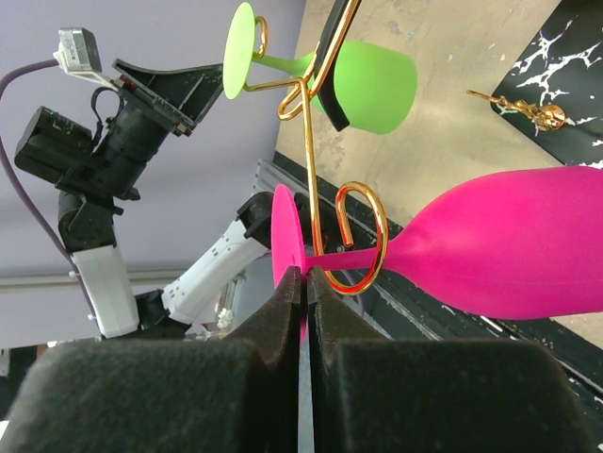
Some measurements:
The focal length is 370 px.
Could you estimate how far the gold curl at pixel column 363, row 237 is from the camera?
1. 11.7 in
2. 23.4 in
2

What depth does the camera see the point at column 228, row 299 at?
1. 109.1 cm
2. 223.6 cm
1

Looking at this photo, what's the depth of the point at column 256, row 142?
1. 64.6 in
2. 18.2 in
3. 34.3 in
3

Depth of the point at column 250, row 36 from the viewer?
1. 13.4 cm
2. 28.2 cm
2

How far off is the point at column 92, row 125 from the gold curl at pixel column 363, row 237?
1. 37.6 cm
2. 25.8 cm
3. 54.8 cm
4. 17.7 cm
3

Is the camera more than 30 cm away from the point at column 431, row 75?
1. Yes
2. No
1

